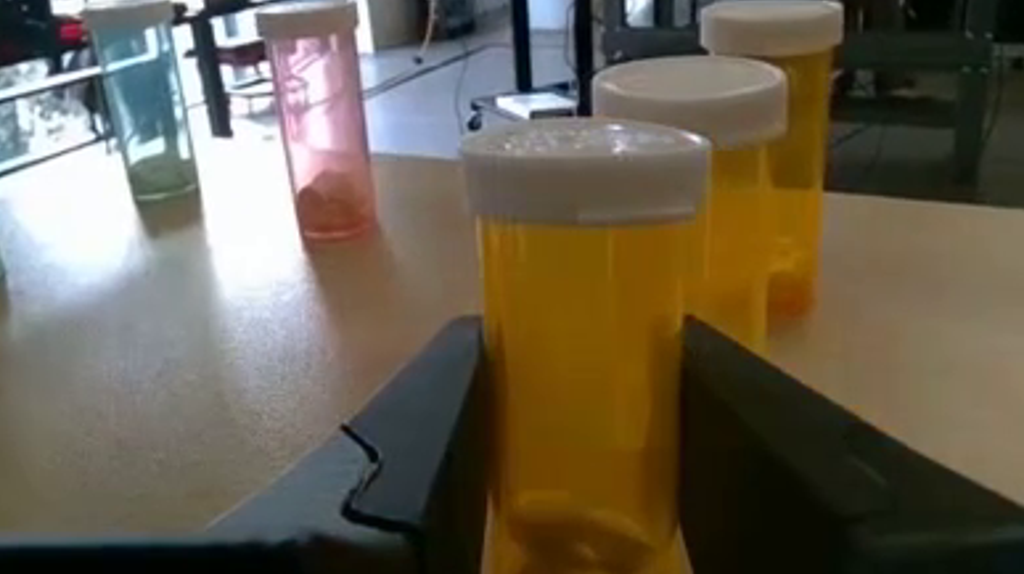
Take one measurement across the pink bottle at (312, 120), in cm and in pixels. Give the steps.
True size ≈ 2.3 cm
Opposite edges: (280, 124), (365, 116)
Size in the image = √((365 − 280)² + (124 − 116)²) = 85 px
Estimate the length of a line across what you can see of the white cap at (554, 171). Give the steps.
True size ≈ 2.3 cm
Opposite edges: (467, 171), (707, 171)
Size in the image = 707 − 467 = 240 px
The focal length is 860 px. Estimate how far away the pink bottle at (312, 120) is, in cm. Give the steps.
Distance from the camera = focal length × true size / size in the image = 860 × 2.3 / 85 = 23.3 cm
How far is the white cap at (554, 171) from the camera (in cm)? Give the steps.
Distance from the camera = focal length × true size / size in the image = 860 × 2.3 / 240 = 8.2 cm
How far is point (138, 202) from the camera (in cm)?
27.3
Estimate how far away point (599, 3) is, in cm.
314.8
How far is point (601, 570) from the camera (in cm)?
9.0
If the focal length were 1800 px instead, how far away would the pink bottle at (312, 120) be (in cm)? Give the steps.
Distance from the camera = focal length × true size / size in the image = 1800 × 2.3 / 85 = 48.7 cm
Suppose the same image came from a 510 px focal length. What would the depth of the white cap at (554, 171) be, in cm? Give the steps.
Distance from the camera = focal length × true size / size in the image = 510 × 2.3 / 240 = 4.9 cm
